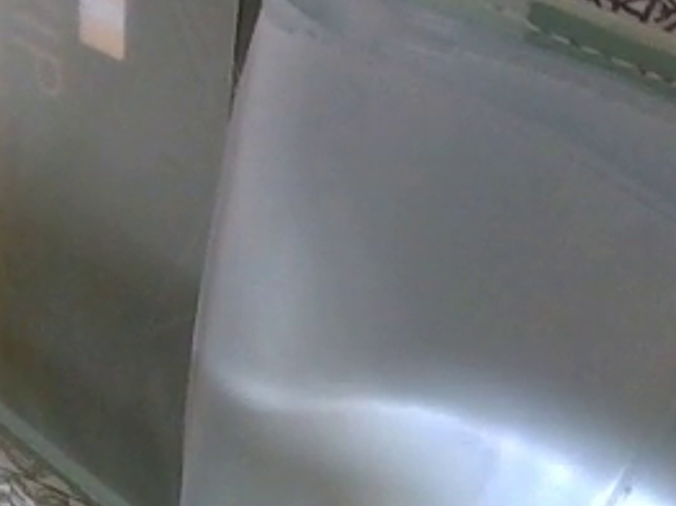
**Check whether the surface at (556, 199) lies at a greater depth than the surface at (96, 381). True or false?**
False.

**Which is more close to camera, the surface at (122, 463) or the surface at (6, 468)?**
The surface at (122, 463).

**How far away from the viewer does the surface at (16, 399) sit?**
17.1 centimetres.

**Is the surface at (191, 430) more than 20 centimetres from where the picture was taken? True or false?**
False.

**Checking: how far is the surface at (523, 288) from my camera right now?**
9.4 centimetres.

